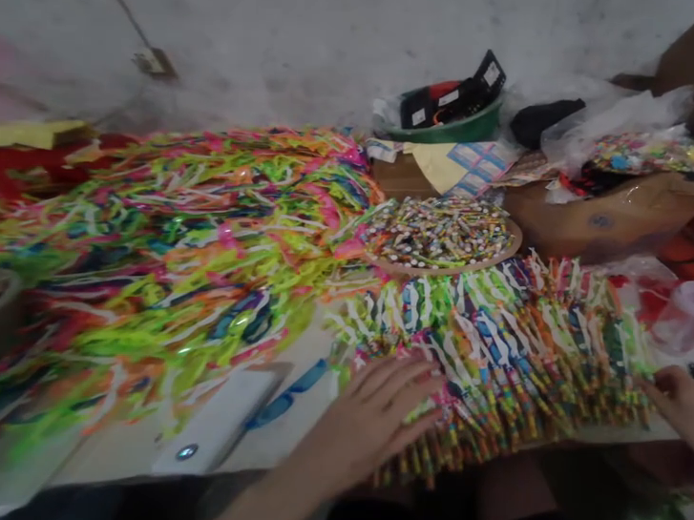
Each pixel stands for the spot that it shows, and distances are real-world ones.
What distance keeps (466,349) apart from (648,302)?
1.491ft

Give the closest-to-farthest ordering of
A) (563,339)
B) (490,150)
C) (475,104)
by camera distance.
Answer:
(563,339)
(475,104)
(490,150)

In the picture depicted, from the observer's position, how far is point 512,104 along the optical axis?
71.9 cm

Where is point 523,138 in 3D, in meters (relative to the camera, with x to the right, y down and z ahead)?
(0.445, -0.441, 0.683)

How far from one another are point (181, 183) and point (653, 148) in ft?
3.948

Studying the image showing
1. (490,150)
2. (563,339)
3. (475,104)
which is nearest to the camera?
(563,339)

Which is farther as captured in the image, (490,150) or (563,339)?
(490,150)

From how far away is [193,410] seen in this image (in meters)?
0.616

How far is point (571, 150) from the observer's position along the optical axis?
482mm

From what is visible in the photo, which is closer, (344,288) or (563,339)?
(563,339)

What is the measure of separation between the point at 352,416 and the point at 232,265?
1.879ft

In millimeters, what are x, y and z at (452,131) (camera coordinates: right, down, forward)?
(232, -412, 667)

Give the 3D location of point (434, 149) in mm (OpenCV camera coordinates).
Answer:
(199, -370, 720)

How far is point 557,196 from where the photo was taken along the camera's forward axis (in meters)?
0.546

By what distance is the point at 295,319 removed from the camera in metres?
0.735

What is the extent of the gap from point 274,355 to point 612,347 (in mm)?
609

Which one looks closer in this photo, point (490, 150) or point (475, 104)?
point (475, 104)

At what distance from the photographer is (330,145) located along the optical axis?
96.9 centimetres

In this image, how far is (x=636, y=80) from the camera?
2.310ft

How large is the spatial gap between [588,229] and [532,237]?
166 millimetres

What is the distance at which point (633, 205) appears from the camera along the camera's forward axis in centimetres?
41.8

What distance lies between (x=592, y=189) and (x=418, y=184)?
1.504ft

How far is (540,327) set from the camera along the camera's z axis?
1.409ft
